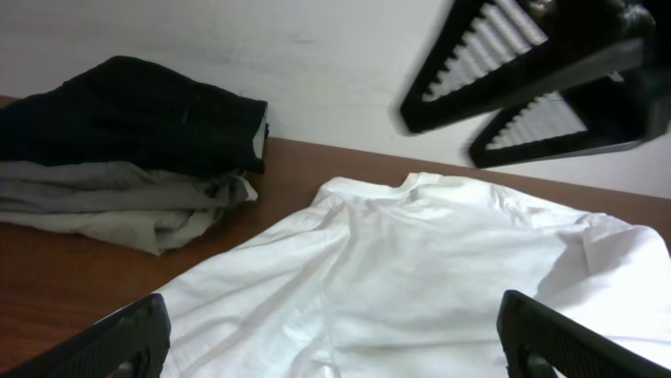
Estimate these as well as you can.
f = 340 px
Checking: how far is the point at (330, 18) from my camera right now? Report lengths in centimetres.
About 51.9 cm.
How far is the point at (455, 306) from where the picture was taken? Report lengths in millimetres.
About 339 mm.
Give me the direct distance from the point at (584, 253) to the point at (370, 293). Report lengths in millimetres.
About 316 mm.
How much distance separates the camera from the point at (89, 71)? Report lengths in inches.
About 18.3 in.
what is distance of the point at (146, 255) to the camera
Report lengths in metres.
About 0.323 m.
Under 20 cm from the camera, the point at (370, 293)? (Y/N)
N.
